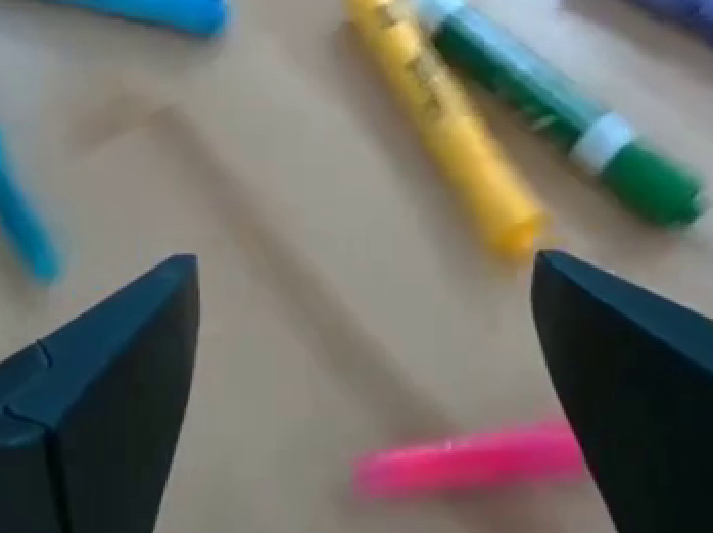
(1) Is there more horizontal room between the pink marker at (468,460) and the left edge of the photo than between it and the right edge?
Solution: yes
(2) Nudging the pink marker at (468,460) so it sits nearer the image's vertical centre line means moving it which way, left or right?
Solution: left
